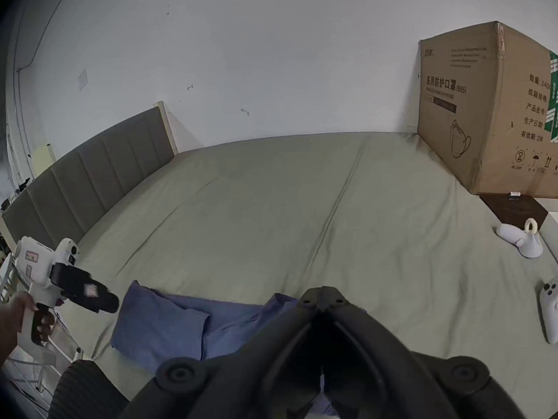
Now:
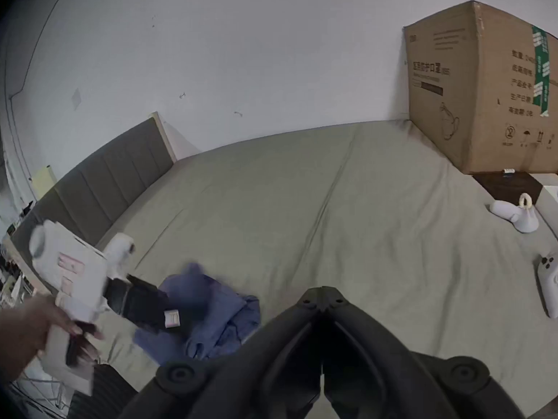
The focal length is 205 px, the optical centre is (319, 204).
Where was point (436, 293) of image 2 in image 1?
[443, 313]
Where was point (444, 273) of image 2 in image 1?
[452, 293]
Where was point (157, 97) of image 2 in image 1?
[164, 86]
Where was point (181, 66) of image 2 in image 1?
[192, 57]
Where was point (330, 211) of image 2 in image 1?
[337, 221]
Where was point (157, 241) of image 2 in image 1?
[152, 235]
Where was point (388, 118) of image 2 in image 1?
[396, 130]
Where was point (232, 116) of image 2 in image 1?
[239, 113]
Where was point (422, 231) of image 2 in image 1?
[430, 249]
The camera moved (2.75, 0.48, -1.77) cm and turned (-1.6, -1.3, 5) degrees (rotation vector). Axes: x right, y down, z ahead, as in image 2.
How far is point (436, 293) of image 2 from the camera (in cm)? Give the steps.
Match in image 1: (443, 313)
Lens distortion: too large to triangulate
Depth by eye ≈ 27.1 cm
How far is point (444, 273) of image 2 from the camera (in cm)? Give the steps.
Match in image 1: (452, 293)
Lens distortion: too large to triangulate
Depth by eye ≈ 29.4 cm
